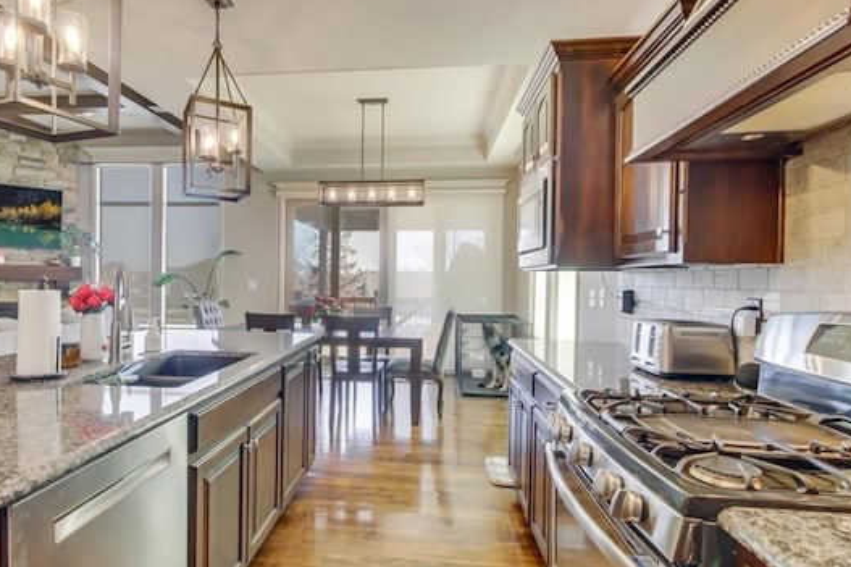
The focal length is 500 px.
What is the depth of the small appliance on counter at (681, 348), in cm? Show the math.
Edges: (630, 348), (731, 350)
True span: about 38.2 cm
Span in pixels = sqrt((731 - 630)^2 + (350 - 348)^2) = 101 px
Distance = focal length * true span / span in pixels = 500 * 38.2 / 101 = 189.1 cm
